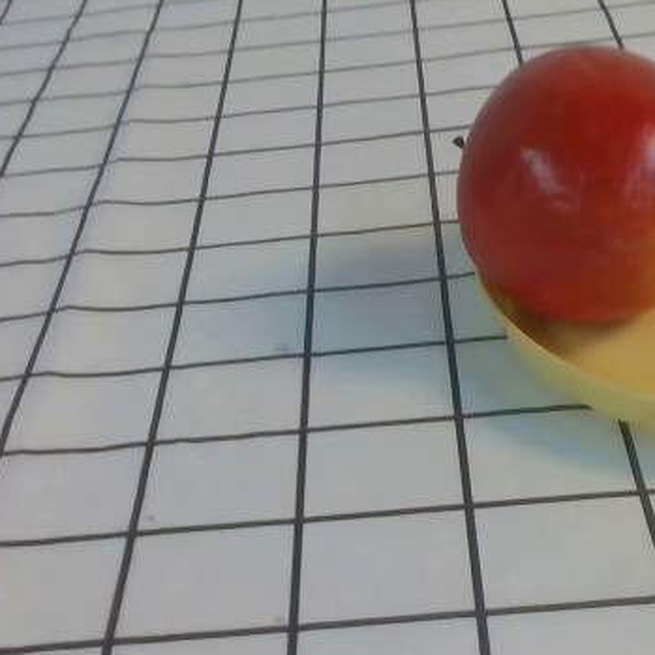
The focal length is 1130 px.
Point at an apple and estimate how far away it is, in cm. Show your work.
Pixel: (597, 162)
Endpoints: (529, 308), (652, 63)
Apparent size = √((652 − 529)² + (308 − 63)²) = 274 px
True size ≈ 7.8 cm
Depth = focal length × true size / apparent size = 1130 × 7.8 / 274 = 32.2 cm
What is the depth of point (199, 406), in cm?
36.9
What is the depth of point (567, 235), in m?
0.33
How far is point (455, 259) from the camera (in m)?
0.41
